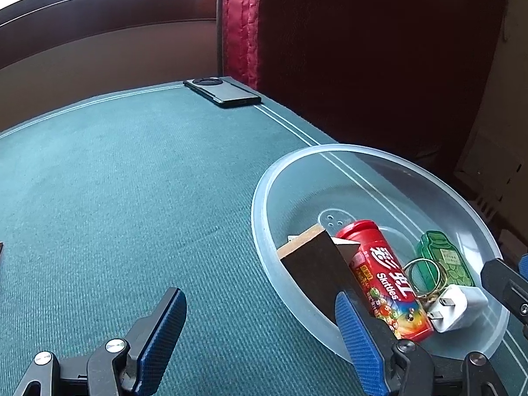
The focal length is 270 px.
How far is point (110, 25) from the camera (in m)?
0.426
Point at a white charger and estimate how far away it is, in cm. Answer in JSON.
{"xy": [459, 307], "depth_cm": 12.7}
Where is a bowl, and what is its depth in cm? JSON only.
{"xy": [472, 222], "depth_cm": 20.1}
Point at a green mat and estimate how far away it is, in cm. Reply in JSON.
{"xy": [128, 196], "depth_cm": 21.4}
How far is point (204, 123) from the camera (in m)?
0.331
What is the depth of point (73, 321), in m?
0.129
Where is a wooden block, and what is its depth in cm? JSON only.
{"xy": [315, 270], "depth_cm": 13.0}
